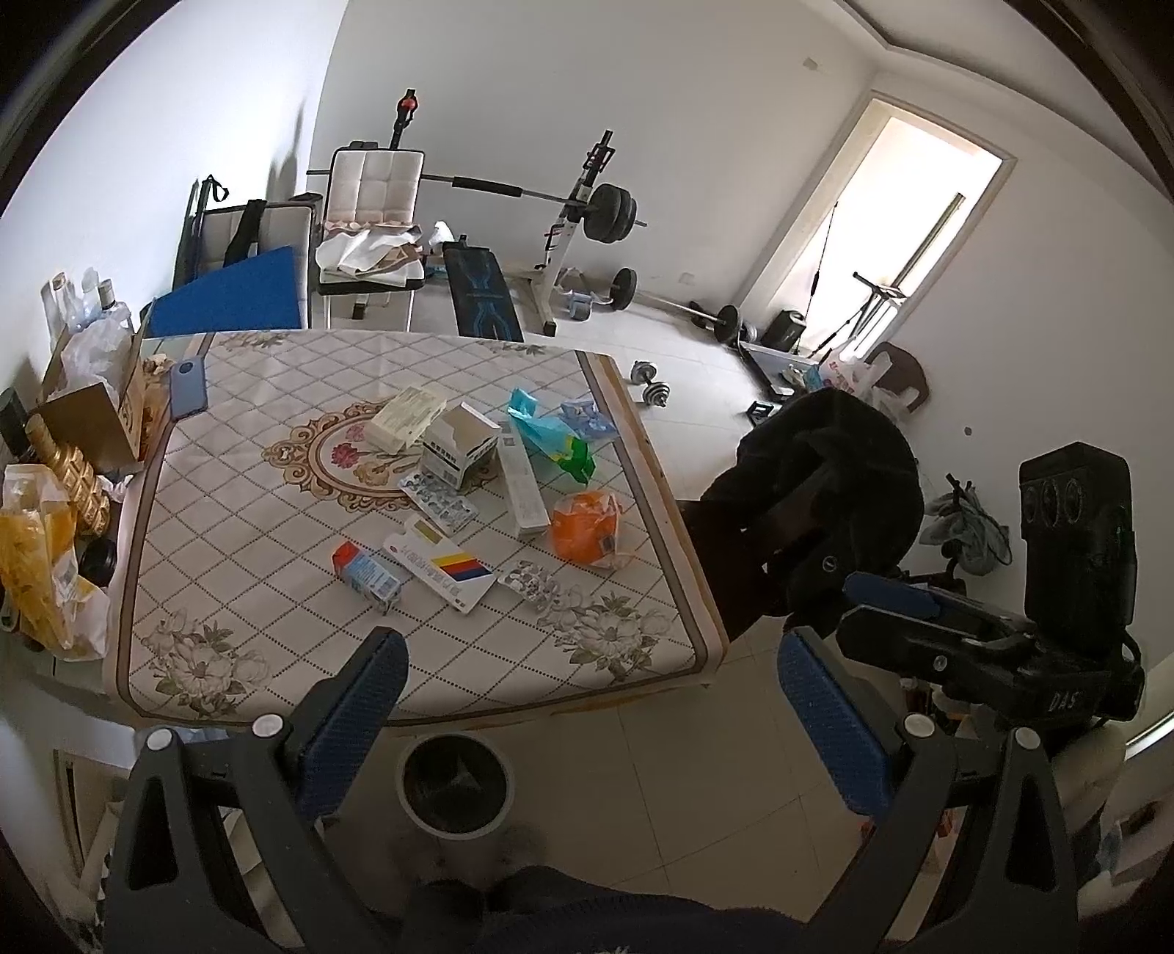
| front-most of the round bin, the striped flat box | The striped flat box |
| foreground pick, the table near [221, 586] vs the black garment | The table |
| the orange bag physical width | 10 centimeters |
